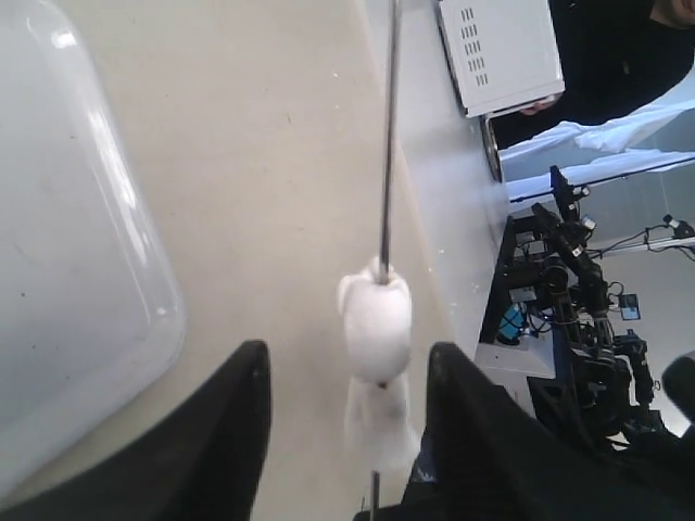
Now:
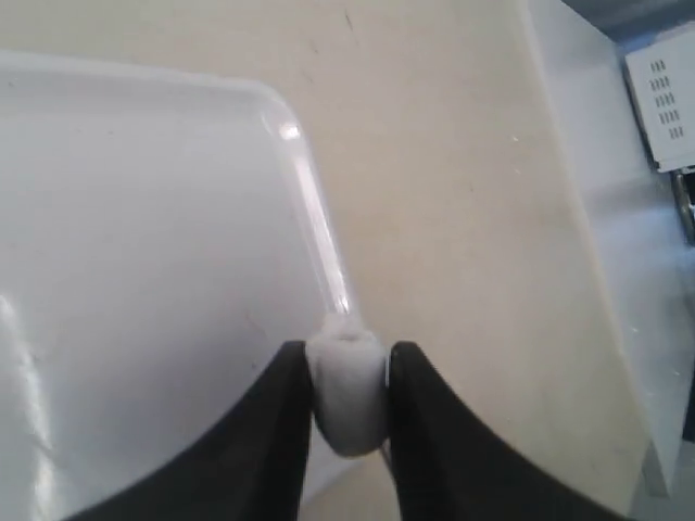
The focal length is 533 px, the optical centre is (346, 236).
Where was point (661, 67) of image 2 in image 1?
[470, 16]
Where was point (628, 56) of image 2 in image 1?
[441, 3]
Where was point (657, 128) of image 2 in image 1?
[466, 75]
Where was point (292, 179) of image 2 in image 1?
[69, 93]
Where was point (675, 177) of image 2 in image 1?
[484, 121]
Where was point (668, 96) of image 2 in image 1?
[475, 44]
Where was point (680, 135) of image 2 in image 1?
[485, 82]
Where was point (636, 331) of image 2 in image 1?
[445, 256]
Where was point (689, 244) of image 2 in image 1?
[494, 180]
